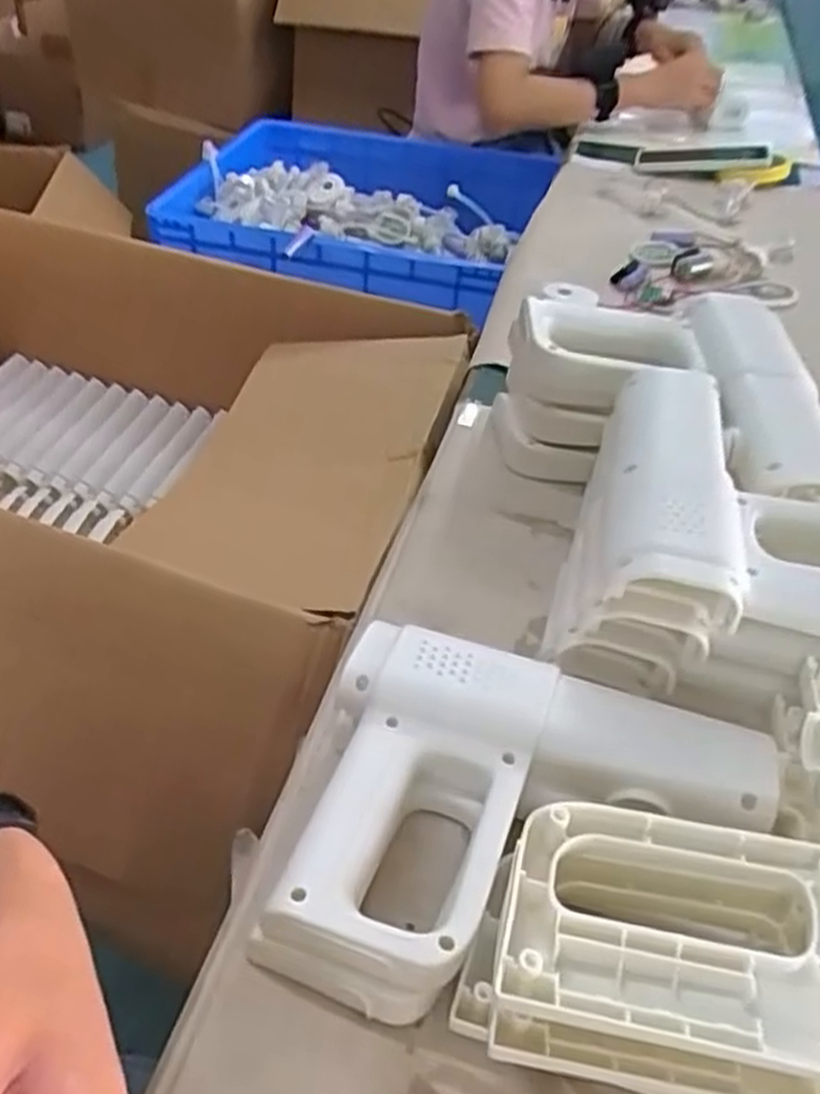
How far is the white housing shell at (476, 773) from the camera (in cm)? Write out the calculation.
Endpoints: (337, 685), (771, 827)
True span ≈ 21.6 cm
Span in pixels = √((771 − 337)² + (827 − 685)²) = 457 px
Focal length ≈ 830 px
Distance from the camera = focal length × true span / span in pixels = 830 × 21.6 / 457 = 39.2 cm
